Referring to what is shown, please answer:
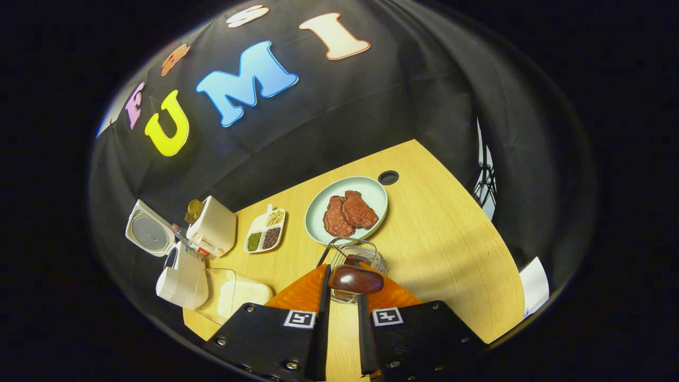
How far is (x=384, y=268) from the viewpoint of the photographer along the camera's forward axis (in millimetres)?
234

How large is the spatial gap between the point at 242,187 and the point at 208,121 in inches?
14.26

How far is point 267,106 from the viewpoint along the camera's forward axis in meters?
0.484

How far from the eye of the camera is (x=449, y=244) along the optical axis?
229mm

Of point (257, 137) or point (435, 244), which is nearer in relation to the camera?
point (435, 244)

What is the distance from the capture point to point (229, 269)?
40.7cm

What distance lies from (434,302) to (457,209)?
265 mm

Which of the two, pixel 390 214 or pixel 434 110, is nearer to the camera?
pixel 390 214

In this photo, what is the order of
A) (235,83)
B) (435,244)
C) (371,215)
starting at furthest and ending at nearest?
1. (235,83)
2. (371,215)
3. (435,244)

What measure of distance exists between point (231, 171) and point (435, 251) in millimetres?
749

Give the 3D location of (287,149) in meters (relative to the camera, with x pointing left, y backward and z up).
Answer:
(0.191, -0.591, 0.190)

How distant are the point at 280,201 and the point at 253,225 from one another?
132mm

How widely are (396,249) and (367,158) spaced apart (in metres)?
0.335

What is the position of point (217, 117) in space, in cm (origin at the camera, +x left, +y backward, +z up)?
(46.8, -46.4, 33.9)

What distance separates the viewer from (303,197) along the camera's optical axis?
515 mm

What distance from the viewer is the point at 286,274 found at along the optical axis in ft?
1.068

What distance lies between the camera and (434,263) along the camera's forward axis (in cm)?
21.8

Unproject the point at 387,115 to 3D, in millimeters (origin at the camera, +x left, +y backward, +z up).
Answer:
(-167, -520, 315)

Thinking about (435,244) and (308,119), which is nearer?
(435,244)

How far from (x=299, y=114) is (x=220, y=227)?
51.4cm

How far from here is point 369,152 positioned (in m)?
0.612

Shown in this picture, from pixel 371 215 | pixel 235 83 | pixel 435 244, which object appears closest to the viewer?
pixel 435 244

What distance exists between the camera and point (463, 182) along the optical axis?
0.612 metres
